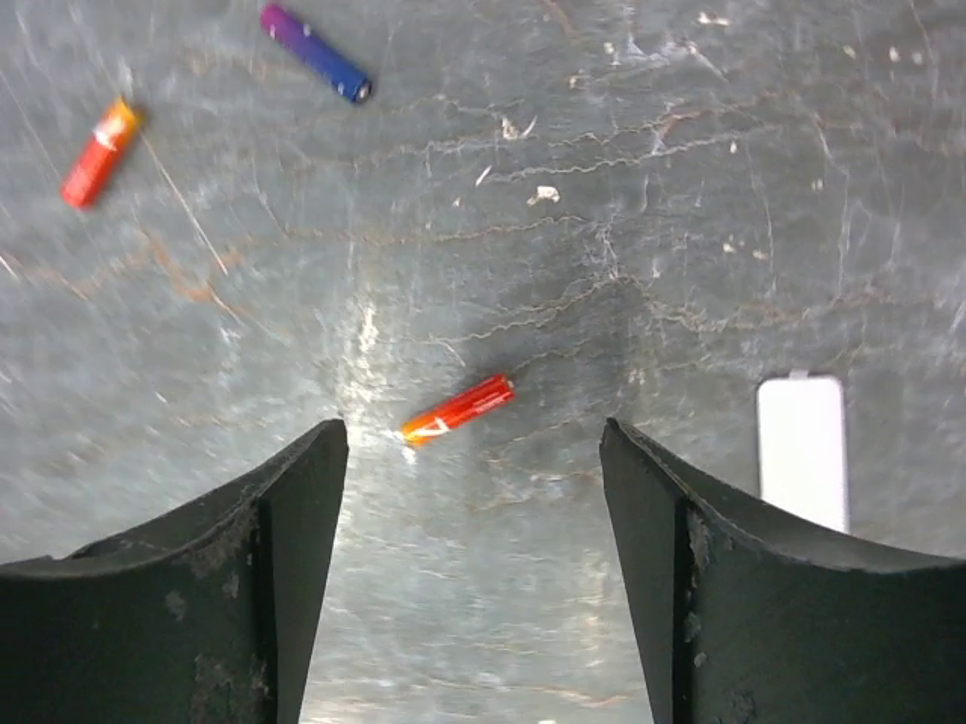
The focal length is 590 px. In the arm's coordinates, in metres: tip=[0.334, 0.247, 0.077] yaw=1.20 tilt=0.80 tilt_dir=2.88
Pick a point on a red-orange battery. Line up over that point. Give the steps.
Red-orange battery: pixel (491, 392)
Going straight down, the gripper lands at: (490, 399)
Offset right in the image: about 0.000 m
Offset up in the image: about 0.002 m
Image right, in the arm's axes = (cos(yaw), sin(yaw)) = (cos(1.20), sin(1.20)) = (0.362, 0.932)
Image up, in the arm's axes = (-sin(yaw), cos(yaw)) = (-0.932, 0.362)
Move = offset right * image right + offset up * image up = 0.000 * (0.362, 0.932) + 0.002 * (-0.932, 0.362) = (-0.002, 0.001) m
New position = tip + move = (0.334, 0.247) + (-0.002, 0.001) = (0.332, 0.248) m
Distance to move = sqrt((-0.002)^2 + 0.001^2) = 0.002 m
Lined up before the move (within 0.02 m)? 0.002 < 0.02, so yes
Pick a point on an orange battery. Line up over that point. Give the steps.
Orange battery: pixel (112, 136)
Going straight down, the gripper lands at: (490, 399)
Offset right in the image: about -0.136 m
Offset up in the image: about 0.095 m
Image right, in the arm's axes = (cos(yaw), sin(yaw)) = (cos(1.20), sin(1.20)) = (0.362, 0.932)
Image up, in the arm's axes = (-sin(yaw), cos(yaw)) = (-0.932, 0.362)
Move = offset right * image right + offset up * image up = -0.136 * (0.362, 0.932) + 0.095 * (-0.932, 0.362) = (-0.138, -0.092) m
New position = tip + move = (0.334, 0.247) + (-0.138, -0.092) = (0.196, 0.155) m
Distance to move = sqrt((-0.138)^2 + (-0.092)^2) = 0.166 m
Lined up before the move (within 0.02 m)? 0.166 >= 0.02, so no
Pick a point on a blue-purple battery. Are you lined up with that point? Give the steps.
Blue-purple battery: pixel (279, 23)
Going straight down, the gripper lands at: (490, 399)
Offset right in the image: about -0.070 m
Offset up in the image: about 0.130 m
Image right, in the arm's axes = (cos(yaw), sin(yaw)) = (cos(1.20), sin(1.20)) = (0.362, 0.932)
Image up, in the arm's axes = (-sin(yaw), cos(yaw)) = (-0.932, 0.362)
Move = offset right * image right + offset up * image up = -0.070 * (0.362, 0.932) + 0.130 * (-0.932, 0.362) = (-0.147, -0.018) m
New position = tip + move = (0.334, 0.247) + (-0.147, -0.018) = (0.187, 0.229) m
Distance to move = sqrt((-0.147)^2 + (-0.018)^2) = 0.148 m
Lined up (within 0.02 m)? 0.148 >= 0.02, so no
